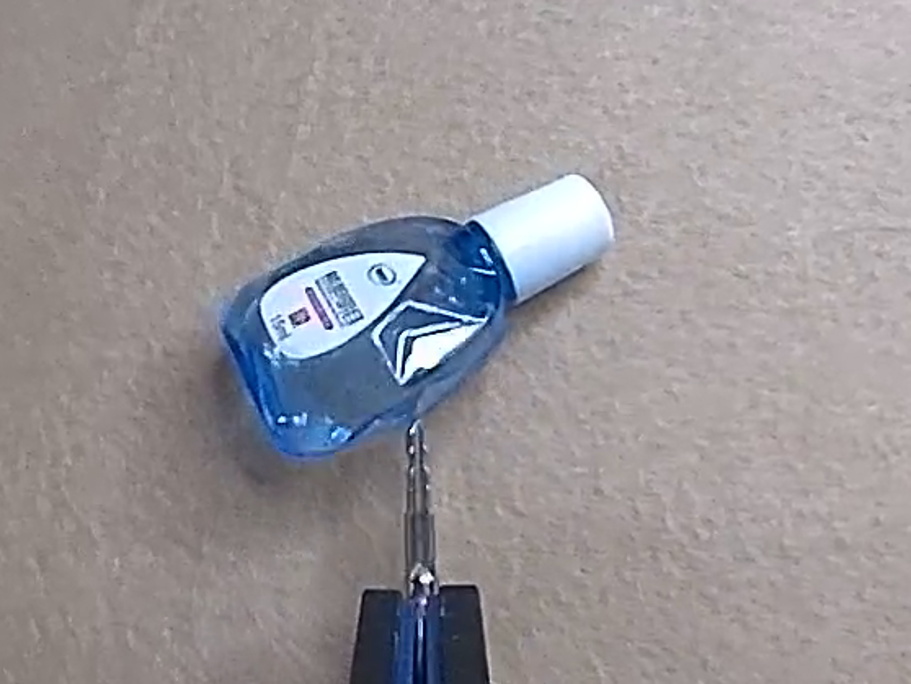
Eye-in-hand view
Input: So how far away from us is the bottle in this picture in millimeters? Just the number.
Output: 134
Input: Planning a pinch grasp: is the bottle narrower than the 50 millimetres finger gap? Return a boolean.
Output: True
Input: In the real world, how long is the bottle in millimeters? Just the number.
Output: 57
